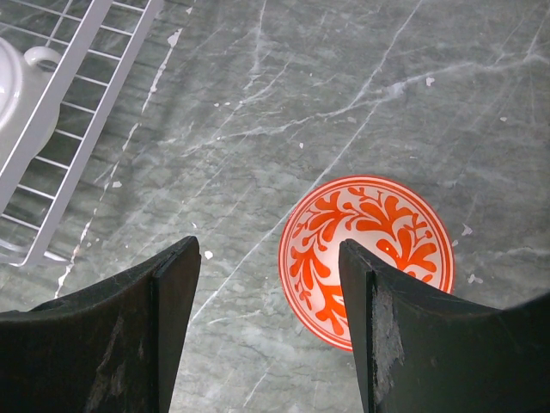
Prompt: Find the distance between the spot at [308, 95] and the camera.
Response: I'd say 13.0 inches.

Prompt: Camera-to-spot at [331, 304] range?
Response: Around 9.7 inches.

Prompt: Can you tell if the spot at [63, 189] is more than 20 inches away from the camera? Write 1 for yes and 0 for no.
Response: 0

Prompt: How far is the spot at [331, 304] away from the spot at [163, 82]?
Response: Close to 10.5 inches.

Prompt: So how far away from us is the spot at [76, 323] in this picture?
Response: That's 2.5 inches.

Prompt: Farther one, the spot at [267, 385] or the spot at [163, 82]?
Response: The spot at [163, 82], by depth.

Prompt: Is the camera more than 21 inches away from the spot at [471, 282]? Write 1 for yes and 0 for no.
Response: 0

